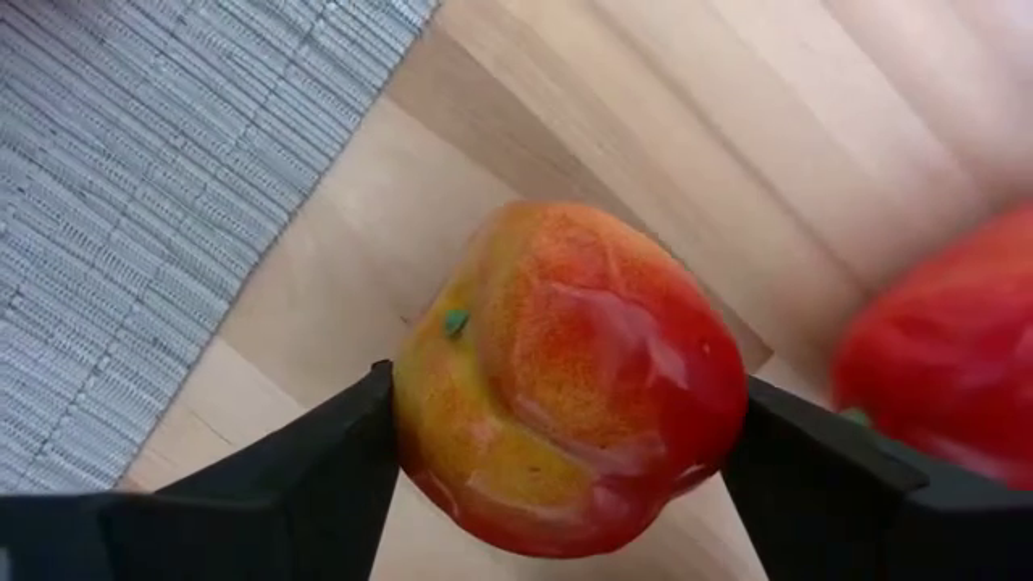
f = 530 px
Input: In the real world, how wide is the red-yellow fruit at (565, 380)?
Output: About 56 mm.
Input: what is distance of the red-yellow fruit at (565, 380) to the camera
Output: The depth is 79 mm.
